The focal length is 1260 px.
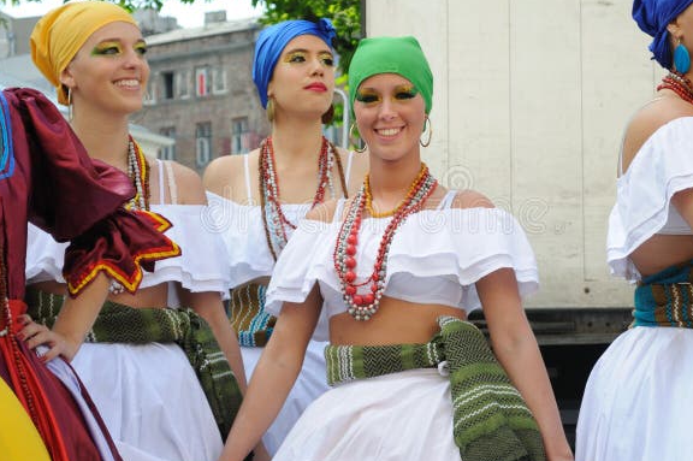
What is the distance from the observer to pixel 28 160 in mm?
2784

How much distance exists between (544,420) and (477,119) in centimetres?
240

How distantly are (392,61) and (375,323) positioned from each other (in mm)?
710

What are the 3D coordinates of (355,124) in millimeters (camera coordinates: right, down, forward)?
(26, -307, 3660)

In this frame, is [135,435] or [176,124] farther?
[176,124]

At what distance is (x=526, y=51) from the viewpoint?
17.4ft

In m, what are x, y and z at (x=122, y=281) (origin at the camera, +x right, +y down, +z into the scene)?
(-0.50, 0.11, 2.86)

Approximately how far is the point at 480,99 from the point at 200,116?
5042 centimetres

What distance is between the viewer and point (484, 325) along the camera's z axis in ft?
17.4

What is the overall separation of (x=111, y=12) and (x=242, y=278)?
1029mm

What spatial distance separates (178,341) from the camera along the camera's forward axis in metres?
3.78

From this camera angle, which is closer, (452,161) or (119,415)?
(119,415)

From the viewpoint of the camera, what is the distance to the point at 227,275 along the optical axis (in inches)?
161

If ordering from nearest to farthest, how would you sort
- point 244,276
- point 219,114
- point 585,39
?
point 244,276, point 585,39, point 219,114

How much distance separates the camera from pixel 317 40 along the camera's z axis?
15.3 ft

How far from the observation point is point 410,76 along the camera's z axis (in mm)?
3444

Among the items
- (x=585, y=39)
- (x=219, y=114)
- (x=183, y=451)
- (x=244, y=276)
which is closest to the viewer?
(x=183, y=451)

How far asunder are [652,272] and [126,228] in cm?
129

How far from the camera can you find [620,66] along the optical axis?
5.27 metres

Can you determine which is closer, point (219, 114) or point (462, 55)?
point (462, 55)

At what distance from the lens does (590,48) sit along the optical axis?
17.3ft

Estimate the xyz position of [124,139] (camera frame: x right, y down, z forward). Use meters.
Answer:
(-0.70, -0.29, 4.02)

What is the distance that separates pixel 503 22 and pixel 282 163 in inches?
50.8
